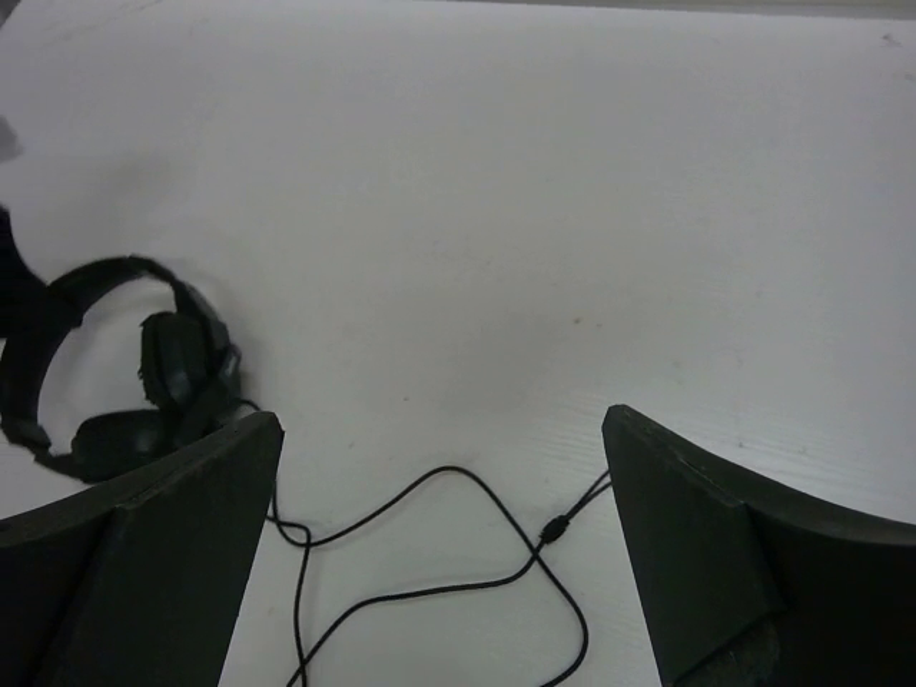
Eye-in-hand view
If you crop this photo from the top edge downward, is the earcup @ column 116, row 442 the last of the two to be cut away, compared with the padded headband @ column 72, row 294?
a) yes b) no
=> a)
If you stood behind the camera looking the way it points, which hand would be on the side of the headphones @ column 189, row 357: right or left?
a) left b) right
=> a)
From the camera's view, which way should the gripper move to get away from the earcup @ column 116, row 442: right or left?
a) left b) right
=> b)
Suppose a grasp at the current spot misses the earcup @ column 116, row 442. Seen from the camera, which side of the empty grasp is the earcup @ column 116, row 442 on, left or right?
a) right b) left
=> b)
